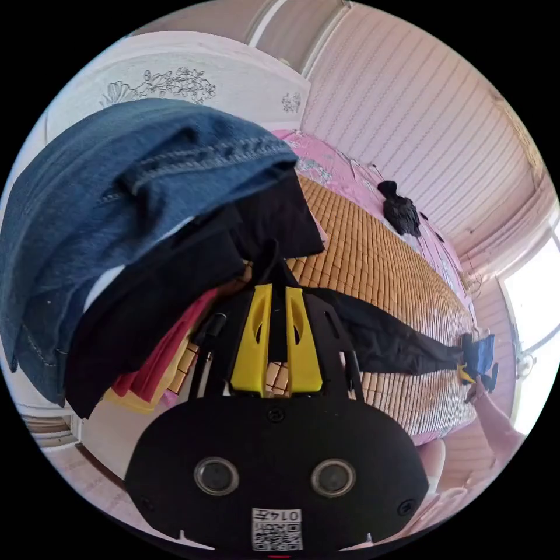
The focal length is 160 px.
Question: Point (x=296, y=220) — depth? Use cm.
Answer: ~39.0 centimetres

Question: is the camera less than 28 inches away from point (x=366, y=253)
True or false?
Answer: true

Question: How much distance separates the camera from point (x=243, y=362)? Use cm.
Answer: ~6.8 centimetres

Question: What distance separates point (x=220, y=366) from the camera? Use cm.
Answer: ~6.5 centimetres

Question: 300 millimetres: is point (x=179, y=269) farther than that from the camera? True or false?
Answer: false

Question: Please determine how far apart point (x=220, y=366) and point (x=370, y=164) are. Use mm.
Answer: ~2144 millimetres

